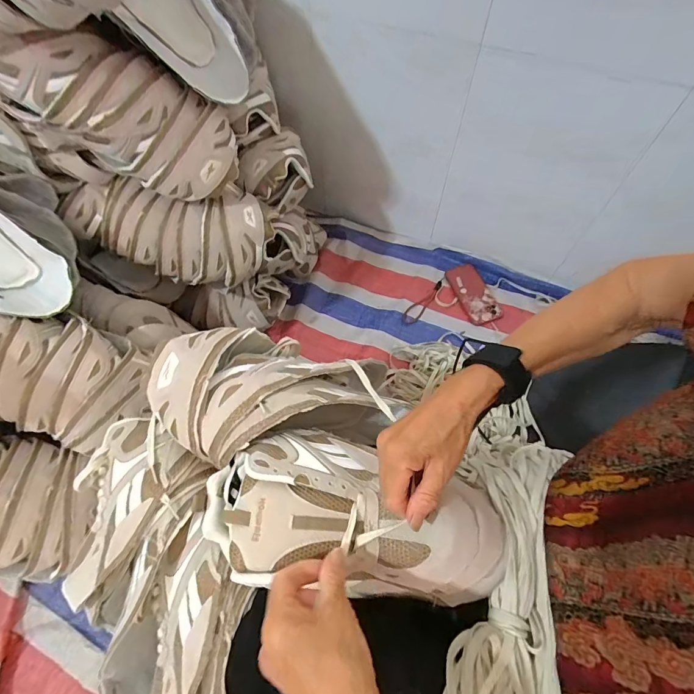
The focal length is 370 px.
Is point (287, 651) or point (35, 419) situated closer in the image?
point (287, 651)

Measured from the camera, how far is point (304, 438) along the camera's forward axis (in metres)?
0.405

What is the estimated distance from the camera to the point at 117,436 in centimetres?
44.1

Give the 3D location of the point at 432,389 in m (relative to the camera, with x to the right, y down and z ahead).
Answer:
(0.169, 0.085, 0.742)

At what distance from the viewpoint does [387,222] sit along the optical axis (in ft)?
3.046

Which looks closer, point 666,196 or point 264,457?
point 264,457

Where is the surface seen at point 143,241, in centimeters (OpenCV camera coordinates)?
(-34.3, -17.8, 62.8)

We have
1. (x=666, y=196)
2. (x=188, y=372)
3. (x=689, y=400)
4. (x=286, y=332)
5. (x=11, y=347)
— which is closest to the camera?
(x=689, y=400)

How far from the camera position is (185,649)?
37.2 cm

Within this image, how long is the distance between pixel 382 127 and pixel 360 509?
27.80 inches

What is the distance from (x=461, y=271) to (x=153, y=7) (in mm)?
714

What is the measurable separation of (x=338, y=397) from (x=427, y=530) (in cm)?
16.1

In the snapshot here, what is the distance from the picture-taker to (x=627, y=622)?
22.5 cm

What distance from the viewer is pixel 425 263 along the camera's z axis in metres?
0.930

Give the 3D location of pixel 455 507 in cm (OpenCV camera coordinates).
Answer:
(9.4, 13.8, 32.3)

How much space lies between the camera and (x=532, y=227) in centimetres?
75.6

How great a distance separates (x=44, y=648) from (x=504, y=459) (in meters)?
0.757

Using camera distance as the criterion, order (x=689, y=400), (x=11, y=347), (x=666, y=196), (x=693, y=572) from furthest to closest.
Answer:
1. (x=666, y=196)
2. (x=11, y=347)
3. (x=689, y=400)
4. (x=693, y=572)

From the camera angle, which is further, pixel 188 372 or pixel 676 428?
pixel 188 372

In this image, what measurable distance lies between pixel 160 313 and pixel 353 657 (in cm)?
60.9

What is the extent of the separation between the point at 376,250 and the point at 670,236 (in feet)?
1.884

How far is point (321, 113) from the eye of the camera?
760 millimetres

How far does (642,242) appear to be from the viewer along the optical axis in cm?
67.9
